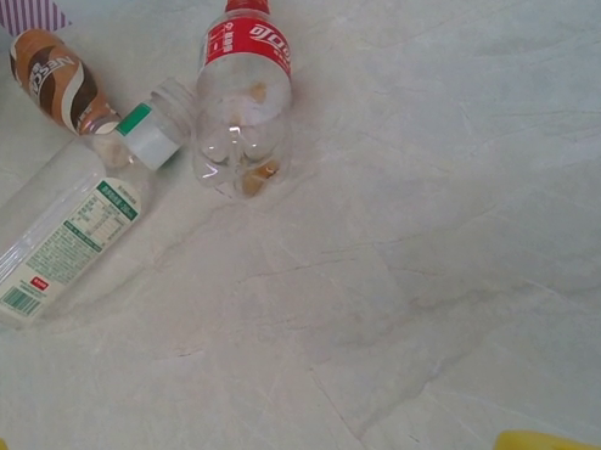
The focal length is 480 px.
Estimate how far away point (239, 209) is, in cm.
31.6
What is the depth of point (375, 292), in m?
0.252
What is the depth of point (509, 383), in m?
0.209
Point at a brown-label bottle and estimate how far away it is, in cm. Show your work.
Pixel: (61, 83)
Endpoints: (38, 106), (85, 65)
Size in the image = sqrt((85 - 38)^2 + (106 - 65)^2) = 62 px
Actual size: about 5.2 cm
Depth = focal length * actual size / size in the image = 480 * 5.2 / 62 = 40.3 cm
